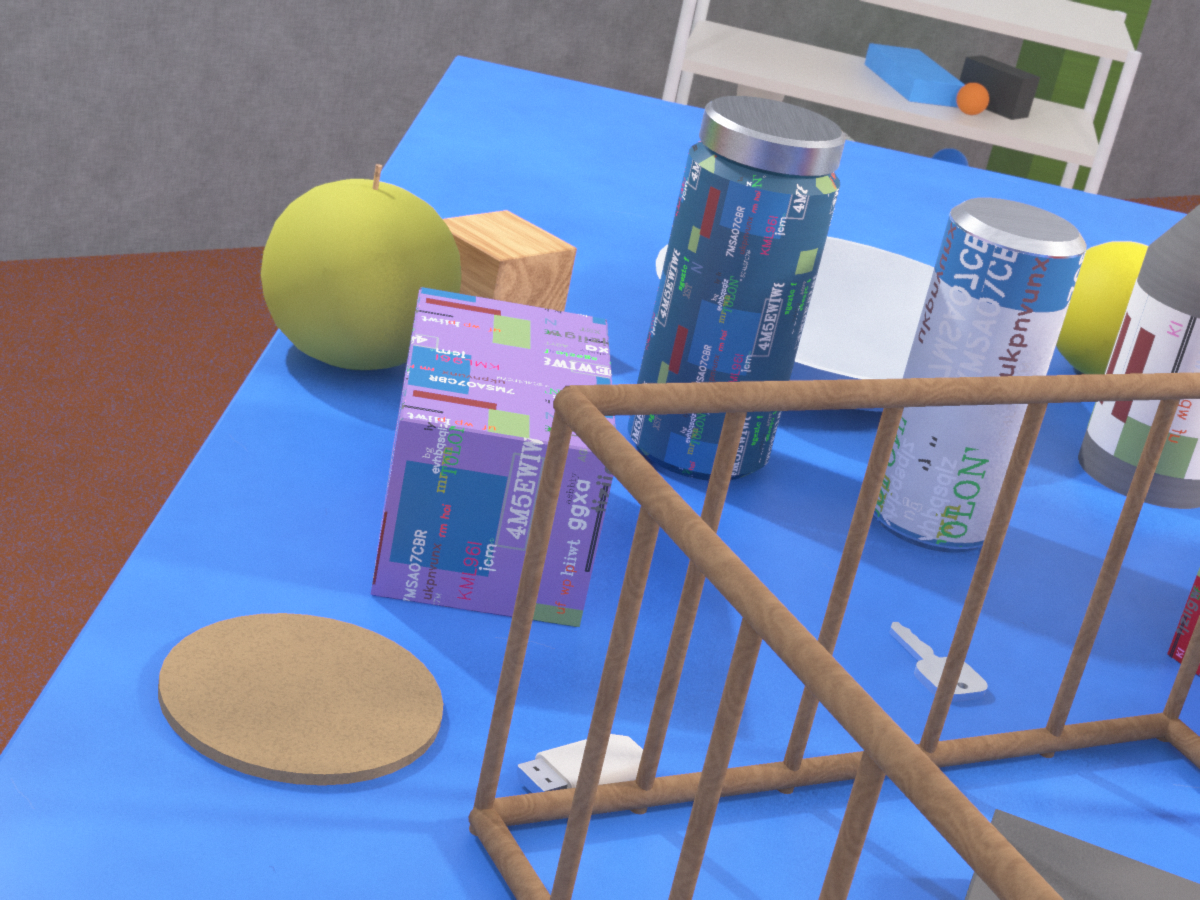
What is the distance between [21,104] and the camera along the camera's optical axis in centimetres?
297.2

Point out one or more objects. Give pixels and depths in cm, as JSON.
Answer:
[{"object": "can", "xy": [976, 332], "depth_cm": 74.7}, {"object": "box", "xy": [490, 458], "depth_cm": 65.2}]

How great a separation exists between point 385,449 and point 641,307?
22.9 cm

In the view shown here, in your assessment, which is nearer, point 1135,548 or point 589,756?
point 589,756

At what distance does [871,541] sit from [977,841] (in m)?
0.425

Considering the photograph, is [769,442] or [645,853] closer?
[645,853]

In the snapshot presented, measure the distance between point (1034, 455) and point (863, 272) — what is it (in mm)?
156

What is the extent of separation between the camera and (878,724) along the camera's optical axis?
1.285 feet

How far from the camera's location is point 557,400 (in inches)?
19.96

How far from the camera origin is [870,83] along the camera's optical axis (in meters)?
2.713

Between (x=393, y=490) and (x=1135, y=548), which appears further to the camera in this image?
(x=1135, y=548)

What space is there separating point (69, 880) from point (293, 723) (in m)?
0.094

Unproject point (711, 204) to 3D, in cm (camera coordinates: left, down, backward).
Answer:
(-4.3, -9.4, -75.7)

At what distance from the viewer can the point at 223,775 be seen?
1.867 feet

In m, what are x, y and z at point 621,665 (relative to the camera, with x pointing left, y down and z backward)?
(-0.005, 0.053, -0.490)

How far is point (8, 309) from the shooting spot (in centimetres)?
291.8

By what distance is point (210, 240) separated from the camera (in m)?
3.273

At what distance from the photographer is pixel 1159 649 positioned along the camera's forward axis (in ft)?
2.466
